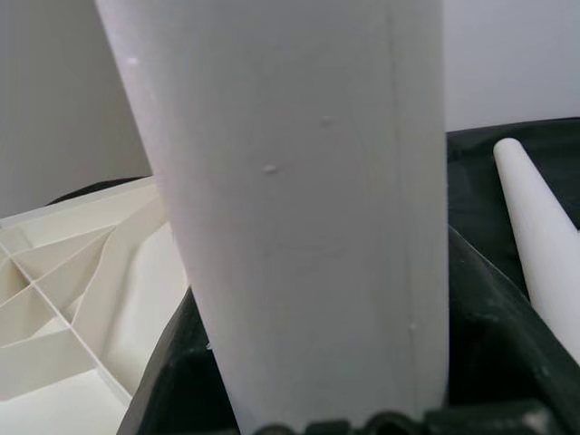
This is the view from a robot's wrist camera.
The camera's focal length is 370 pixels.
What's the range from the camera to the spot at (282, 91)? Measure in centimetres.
4.6 cm

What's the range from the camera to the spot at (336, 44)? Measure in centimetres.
4.5 cm

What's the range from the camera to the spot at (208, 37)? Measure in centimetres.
4.5 cm

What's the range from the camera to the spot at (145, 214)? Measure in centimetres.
37.0 cm

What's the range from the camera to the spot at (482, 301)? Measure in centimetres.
6.0 cm

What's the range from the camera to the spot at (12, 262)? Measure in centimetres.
30.3 cm

